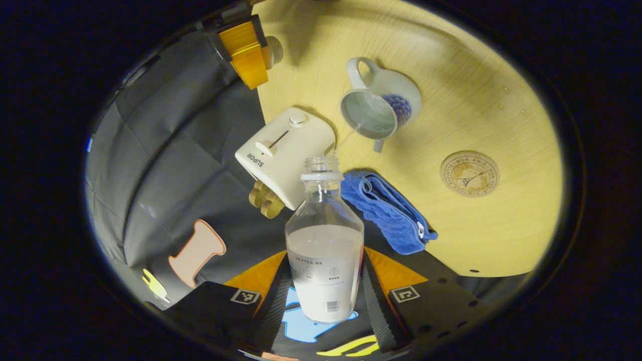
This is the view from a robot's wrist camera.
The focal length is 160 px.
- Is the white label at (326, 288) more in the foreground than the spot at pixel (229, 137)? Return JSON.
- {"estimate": true}
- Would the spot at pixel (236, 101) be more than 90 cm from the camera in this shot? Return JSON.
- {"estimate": false}
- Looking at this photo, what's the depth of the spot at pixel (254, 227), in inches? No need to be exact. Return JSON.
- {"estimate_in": 16}
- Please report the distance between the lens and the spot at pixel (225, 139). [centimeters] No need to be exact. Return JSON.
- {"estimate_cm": 43}
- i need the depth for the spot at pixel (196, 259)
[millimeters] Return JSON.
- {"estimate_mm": 322}
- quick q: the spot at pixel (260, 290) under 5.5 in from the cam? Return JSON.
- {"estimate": true}
